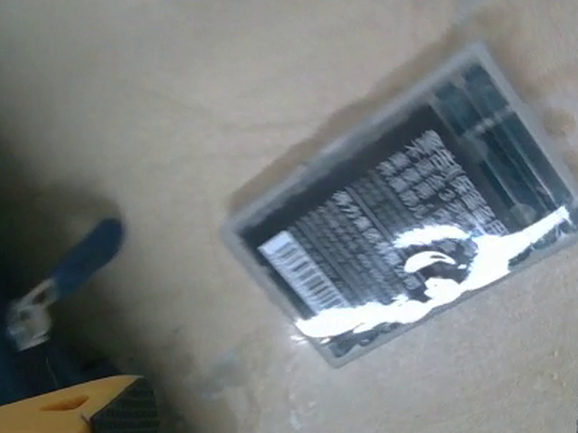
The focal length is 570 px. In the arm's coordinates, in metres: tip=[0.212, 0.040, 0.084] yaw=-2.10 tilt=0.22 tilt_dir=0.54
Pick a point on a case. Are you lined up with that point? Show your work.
Case: at (411, 223)
Spot straight below the gripper: (418, 231)
Offset right in the image ≈ -0.002 m
Offset up in the image ≈ 0.003 m
Image right, in the arm's axes = (cos(yaw), sin(yaw)) = (cos(-2.10), sin(-2.10)) = (-0.505, -0.863)
Image up, in the arm's axes = (-sin(yaw), cos(yaw)) = (0.863, -0.505)
Move = offset right × image right + offset up × image up = -0.002 × (-0.505, -0.863) + 0.003 × (0.863, -0.505) = (0.004, 0.000) m
Target = tip + move = (0.212, 0.040) + (0.004, 0.000) = (0.216, 0.040) m
Distance to move = √(0.004² + 0.000²) = 0.004 m
Lined up (within 0.02 m)? 0.004 < 0.02, so yes
